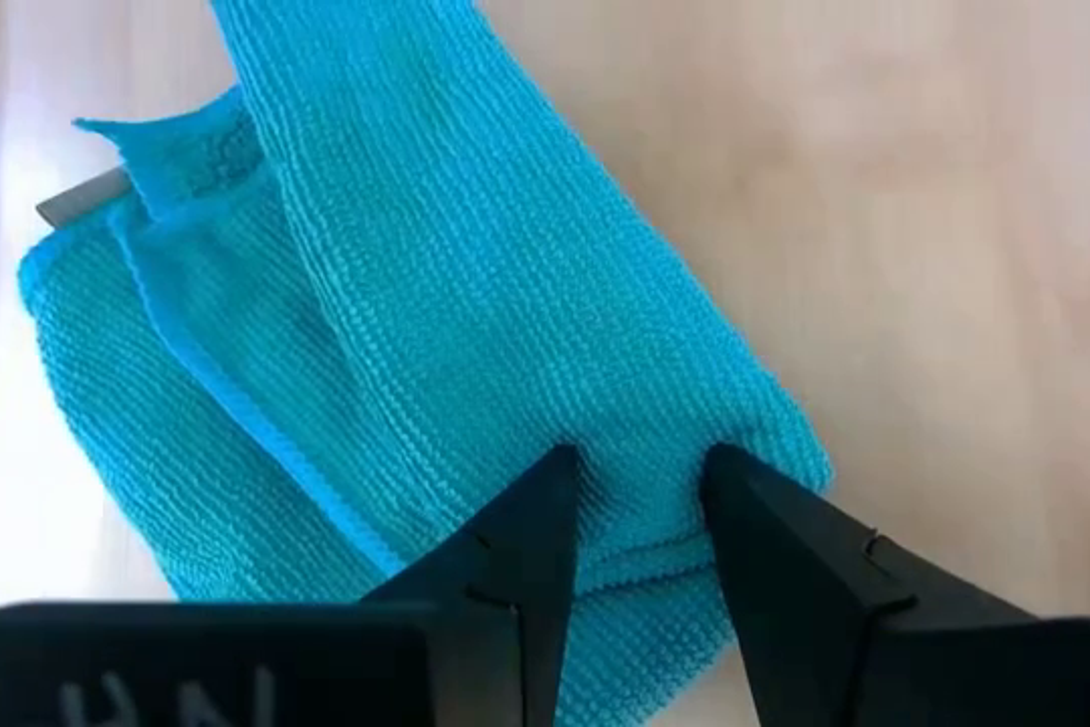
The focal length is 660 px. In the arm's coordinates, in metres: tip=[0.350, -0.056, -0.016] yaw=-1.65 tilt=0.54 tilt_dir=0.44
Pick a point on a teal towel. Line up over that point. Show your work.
Teal towel: pixel (374, 301)
Where the gripper would land: (653, 484)
Offset right in the image ≈ -0.044 m
Offset up in the image ≈ 0.031 m
Image right, in the arm's axes = (cos(yaw), sin(yaw)) = (cos(-1.65), sin(-1.65)) = (-0.079, -0.997)
Image up, in the arm's axes = (-sin(yaw), cos(yaw)) = (0.997, -0.079)
Move = offset right * image right + offset up * image up = -0.044 * (-0.079, -0.997) + 0.031 * (0.997, -0.079) = (0.034, 0.041) m
New position = tip + move = (0.350, -0.056) + (0.034, 0.041) = (0.384, -0.015) m
Distance to move = sqrt(0.034^2 + 0.041^2) = 0.053 m
Lined up to begin with (within 0.02 m)? 0.053 >= 0.02, so no
